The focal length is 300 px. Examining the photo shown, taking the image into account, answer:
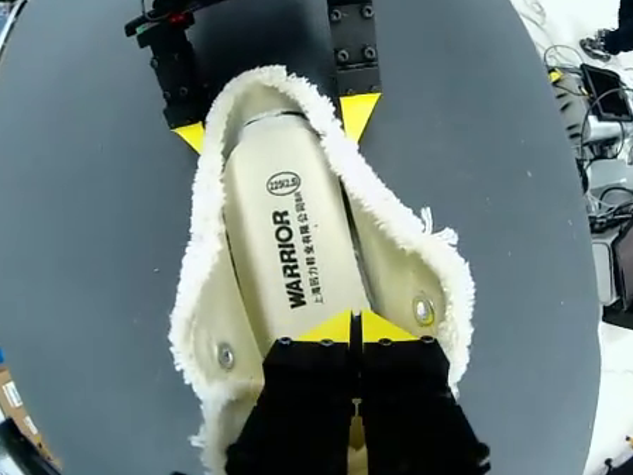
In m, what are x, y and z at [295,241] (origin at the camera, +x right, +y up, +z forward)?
(-0.010, -0.002, 0.144)

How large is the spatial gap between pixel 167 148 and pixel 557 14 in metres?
1.921

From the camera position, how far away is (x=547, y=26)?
0.870 metres

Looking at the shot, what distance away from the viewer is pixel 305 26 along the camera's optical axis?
171 mm

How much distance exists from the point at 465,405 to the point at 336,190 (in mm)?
175

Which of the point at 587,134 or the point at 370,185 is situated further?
the point at 587,134

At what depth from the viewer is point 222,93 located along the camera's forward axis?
129 mm

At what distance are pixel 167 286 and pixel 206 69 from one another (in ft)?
0.490

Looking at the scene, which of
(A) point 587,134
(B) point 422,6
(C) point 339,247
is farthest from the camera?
(A) point 587,134

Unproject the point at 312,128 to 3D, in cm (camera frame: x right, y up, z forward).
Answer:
(-0.3, 5.5, 14.5)

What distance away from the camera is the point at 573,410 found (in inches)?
6.48

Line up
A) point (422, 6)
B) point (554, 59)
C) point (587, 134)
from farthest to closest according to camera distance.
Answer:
point (554, 59)
point (587, 134)
point (422, 6)

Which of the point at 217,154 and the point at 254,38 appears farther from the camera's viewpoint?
the point at 254,38

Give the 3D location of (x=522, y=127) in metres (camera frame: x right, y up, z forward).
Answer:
(0.144, 0.076, 0.163)

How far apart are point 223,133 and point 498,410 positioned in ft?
0.854

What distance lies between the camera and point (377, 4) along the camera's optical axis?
0.549 feet

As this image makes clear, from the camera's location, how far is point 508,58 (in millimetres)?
162

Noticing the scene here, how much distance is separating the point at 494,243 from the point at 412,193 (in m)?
0.064

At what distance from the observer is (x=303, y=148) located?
0.145 metres

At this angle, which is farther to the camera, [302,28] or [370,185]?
[302,28]

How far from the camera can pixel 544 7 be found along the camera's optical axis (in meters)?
0.864

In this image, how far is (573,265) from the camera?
16.3cm

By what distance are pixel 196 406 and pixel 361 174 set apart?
0.197m
